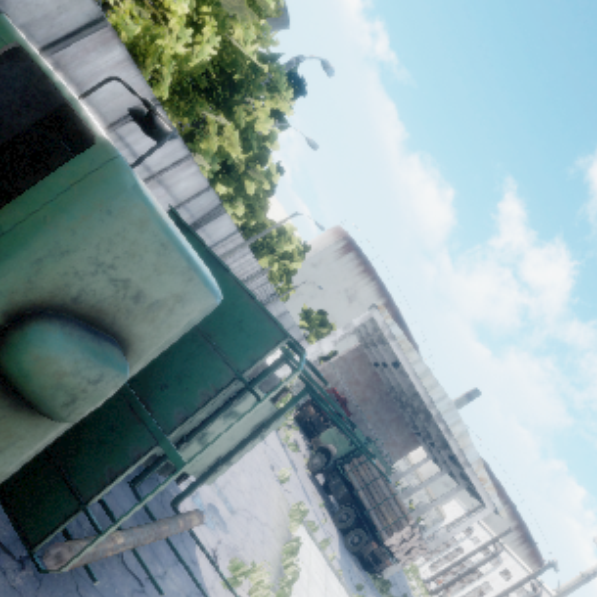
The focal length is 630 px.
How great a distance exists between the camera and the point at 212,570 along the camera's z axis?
1127 cm

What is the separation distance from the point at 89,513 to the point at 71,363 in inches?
75.6

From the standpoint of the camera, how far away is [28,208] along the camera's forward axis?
4.76 metres

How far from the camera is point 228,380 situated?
6435 millimetres

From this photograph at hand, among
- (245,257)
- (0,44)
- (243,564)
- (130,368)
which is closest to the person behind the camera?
(0,44)

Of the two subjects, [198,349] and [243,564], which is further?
[243,564]

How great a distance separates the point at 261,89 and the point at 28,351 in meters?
15.7

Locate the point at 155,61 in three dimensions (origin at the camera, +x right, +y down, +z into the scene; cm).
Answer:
(-246, -407, 1289)

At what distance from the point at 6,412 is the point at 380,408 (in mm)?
51026

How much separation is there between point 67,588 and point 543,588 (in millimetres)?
60178

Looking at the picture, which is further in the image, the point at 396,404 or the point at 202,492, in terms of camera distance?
the point at 396,404

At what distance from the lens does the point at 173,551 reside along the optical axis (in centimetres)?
962

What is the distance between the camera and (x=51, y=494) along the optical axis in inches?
250

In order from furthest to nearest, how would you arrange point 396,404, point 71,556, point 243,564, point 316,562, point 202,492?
1. point 396,404
2. point 316,562
3. point 202,492
4. point 243,564
5. point 71,556

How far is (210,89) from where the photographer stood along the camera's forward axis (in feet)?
63.6

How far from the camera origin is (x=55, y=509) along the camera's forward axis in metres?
6.24

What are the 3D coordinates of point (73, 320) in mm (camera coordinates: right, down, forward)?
(-1686, 224, 5115)

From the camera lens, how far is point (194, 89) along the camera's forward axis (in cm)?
1957

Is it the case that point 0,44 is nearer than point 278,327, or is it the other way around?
point 0,44

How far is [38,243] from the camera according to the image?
15.5 feet

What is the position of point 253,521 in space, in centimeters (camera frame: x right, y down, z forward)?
(-120, 604, 1627)

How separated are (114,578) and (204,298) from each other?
449 cm

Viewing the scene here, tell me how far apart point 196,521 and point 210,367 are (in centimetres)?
566
